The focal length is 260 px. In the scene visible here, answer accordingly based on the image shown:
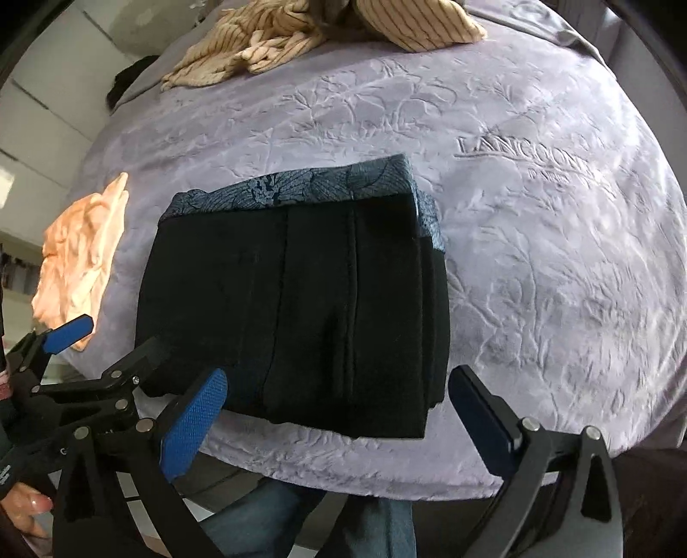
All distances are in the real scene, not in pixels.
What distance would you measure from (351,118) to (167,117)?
0.420 metres

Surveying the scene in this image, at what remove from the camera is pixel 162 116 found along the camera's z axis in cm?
38.5

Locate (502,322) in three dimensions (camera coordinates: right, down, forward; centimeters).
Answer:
(12.6, 2.2, 17.3)

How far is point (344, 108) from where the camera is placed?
0.871 feet

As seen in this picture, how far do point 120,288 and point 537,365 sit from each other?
19.56 inches

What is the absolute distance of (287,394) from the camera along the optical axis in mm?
155

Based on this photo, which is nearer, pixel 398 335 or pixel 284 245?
pixel 398 335

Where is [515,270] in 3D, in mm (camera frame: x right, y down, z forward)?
(140, -18, 174)

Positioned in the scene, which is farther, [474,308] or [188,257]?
[188,257]

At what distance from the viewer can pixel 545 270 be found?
6.56 inches

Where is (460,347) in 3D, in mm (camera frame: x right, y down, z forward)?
(94, 42, 184)

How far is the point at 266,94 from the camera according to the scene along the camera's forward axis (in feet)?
1.018

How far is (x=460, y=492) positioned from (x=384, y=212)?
239 millimetres

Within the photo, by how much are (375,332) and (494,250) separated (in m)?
0.124

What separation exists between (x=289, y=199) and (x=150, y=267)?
6.12 inches

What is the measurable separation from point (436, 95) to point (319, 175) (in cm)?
20.4

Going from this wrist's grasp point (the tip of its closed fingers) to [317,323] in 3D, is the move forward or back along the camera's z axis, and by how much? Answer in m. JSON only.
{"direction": "forward", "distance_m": 0.037}

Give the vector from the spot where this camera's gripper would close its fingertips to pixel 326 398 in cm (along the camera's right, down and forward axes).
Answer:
(-0.7, 2.6, 1.8)

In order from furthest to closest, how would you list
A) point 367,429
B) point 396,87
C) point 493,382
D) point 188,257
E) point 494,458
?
1. point 396,87
2. point 188,257
3. point 493,382
4. point 367,429
5. point 494,458

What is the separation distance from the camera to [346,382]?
147 mm

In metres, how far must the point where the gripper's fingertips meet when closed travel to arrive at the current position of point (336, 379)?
0.024

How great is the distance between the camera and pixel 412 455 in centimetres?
17.6

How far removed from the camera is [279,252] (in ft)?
0.634

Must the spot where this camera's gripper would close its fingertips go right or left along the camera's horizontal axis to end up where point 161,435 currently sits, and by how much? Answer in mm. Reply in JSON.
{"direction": "left", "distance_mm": 55}

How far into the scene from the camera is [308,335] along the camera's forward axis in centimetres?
16.6

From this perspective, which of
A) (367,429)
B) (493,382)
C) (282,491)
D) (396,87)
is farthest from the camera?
(282,491)

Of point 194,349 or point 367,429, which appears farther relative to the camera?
point 194,349
